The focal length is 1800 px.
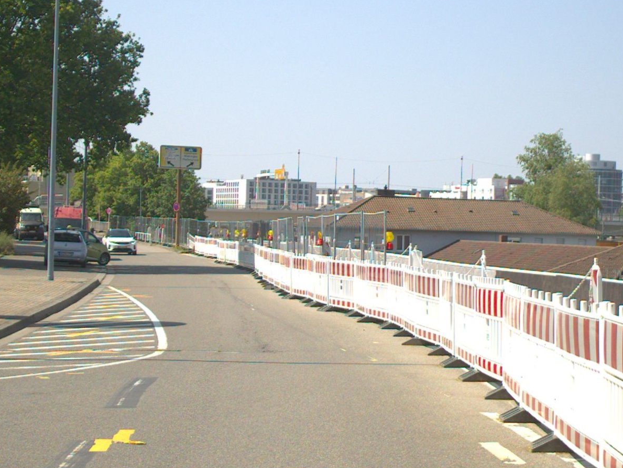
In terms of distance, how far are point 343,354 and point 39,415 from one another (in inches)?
330

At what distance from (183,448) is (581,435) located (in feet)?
9.39

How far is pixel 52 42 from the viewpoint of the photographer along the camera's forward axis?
2674 inches

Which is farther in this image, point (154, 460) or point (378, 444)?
point (378, 444)

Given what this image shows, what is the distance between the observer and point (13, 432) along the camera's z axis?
13.7 meters

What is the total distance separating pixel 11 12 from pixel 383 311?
3899cm

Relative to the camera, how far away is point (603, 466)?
37.0 ft

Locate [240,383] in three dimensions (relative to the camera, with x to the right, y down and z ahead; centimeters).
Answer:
(-73, 153, 1854)

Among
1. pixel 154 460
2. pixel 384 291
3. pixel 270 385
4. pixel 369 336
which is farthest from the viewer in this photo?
pixel 384 291

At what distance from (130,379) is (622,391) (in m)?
9.78

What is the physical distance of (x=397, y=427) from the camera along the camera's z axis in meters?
14.4

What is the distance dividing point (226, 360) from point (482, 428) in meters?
7.82

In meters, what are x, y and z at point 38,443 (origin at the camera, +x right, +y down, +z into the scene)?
(-1.97, 1.49, 12.96)

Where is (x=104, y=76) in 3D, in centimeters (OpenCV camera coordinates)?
(-810, -609, 7046)

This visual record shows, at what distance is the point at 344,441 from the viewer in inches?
522

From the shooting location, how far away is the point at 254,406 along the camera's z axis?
1603cm

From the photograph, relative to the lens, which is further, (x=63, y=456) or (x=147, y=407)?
(x=147, y=407)

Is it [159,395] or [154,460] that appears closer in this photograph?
[154,460]

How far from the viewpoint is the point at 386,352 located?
2378 cm

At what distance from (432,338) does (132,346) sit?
14.0ft

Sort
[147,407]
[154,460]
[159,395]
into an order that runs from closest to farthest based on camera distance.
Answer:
[154,460] < [147,407] < [159,395]

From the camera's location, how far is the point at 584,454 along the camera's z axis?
1234 cm

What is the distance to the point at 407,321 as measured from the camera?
2979cm
